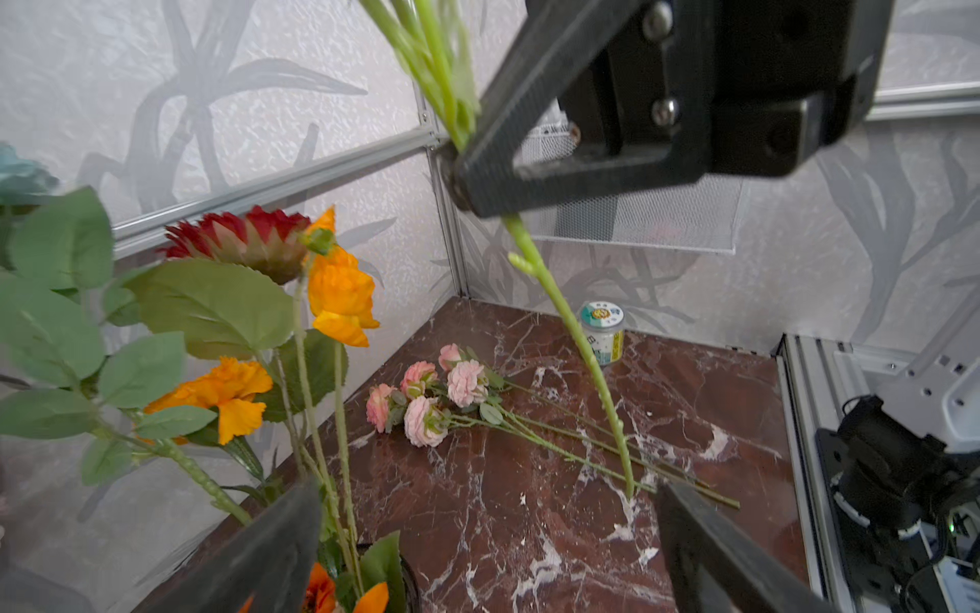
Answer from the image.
- Quick one: lateral offset from the jaws to the stem at column 338, row 373 (millimetres)? Use a full sentence.
- The lateral move that lines the hand up with the stem at column 338, row 373 is 108 mm left.
- How far must the end effector move forward until its tips are level with the stem at column 338, row 373 (millimetres)? Use a full sentence.
- Counting only the direction the gripper points, the stem at column 338, row 373 is ahead of the jaw tips by 138 mm.
